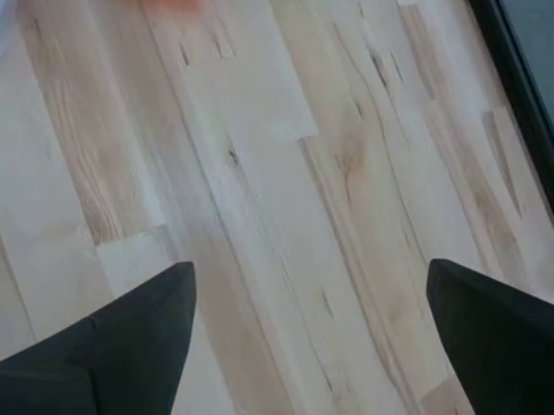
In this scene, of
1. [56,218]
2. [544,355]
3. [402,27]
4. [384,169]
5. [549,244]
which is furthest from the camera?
[549,244]

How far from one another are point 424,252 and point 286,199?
0.419ft

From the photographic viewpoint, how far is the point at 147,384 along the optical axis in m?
0.075

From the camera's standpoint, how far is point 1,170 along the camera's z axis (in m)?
0.235

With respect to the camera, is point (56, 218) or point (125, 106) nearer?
point (56, 218)

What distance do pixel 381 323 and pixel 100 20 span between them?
11.29 inches

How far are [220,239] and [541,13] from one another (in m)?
2.416

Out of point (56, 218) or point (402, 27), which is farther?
point (402, 27)

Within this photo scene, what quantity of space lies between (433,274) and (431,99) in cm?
31.5

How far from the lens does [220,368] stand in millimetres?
266

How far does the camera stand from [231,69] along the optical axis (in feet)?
1.002

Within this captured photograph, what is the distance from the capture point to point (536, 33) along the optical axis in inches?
79.17

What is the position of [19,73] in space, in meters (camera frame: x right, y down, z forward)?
(-0.152, -0.079, 0.247)

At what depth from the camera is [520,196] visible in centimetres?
40.9

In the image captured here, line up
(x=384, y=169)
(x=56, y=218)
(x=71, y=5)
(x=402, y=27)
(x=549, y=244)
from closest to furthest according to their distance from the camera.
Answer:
(x=56, y=218)
(x=71, y=5)
(x=384, y=169)
(x=402, y=27)
(x=549, y=244)

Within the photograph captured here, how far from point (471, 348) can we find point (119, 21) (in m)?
0.282

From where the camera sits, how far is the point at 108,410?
62 mm

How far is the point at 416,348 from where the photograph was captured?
12.95 inches

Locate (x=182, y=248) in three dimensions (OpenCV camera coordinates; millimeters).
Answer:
(-60, 26, 269)

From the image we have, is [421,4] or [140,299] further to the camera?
[421,4]

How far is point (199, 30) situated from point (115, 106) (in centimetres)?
8.4

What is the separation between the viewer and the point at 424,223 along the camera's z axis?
0.354 metres

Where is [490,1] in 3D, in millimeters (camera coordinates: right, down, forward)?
(209, -202, 418)
